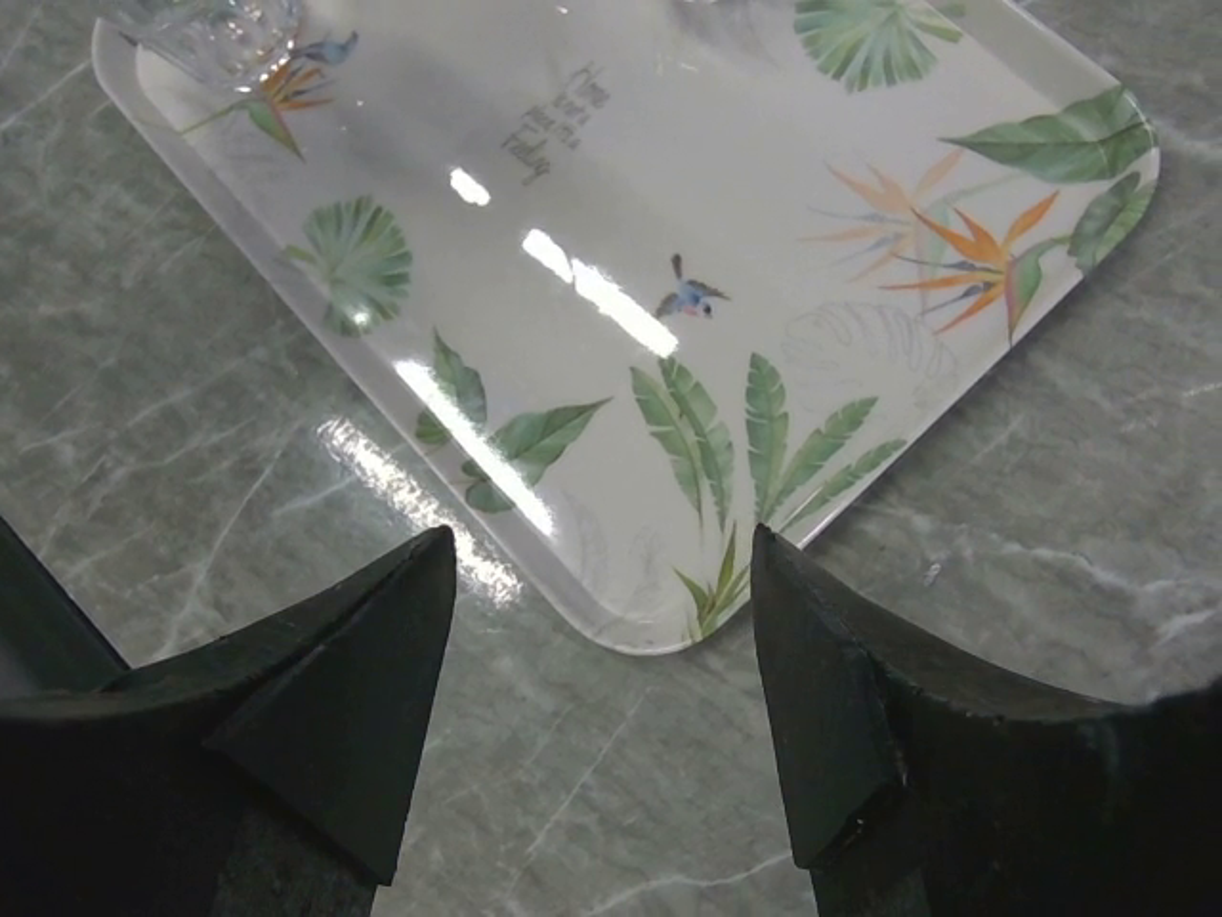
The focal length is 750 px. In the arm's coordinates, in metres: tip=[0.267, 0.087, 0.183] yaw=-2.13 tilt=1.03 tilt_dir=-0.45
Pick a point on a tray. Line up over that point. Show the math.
Tray: at (659, 262)
Where the gripper would land: (689, 555)
Offset right in the picture ≈ -0.011 m
Offset up in the picture ≈ 0.127 m
Picture right, in the arm's axes = (cos(yaw), sin(yaw)) = (cos(-2.13), sin(-2.13)) = (-0.531, -0.848)
Picture up, in the arm's axes = (-sin(yaw), cos(yaw)) = (0.848, -0.531)
Move = offset right · picture right + offset up · picture up = -0.011 · (-0.531, -0.848) + 0.127 · (0.848, -0.531) = (0.114, -0.058) m
New position = tip + move = (0.267, 0.087) + (0.114, -0.058) = (0.381, 0.029) m
Length of the move = √(0.114² + (-0.058)²) = 0.128 m
Lined up already (within 0.02 m)? 0.128 ≥ 0.02, so no
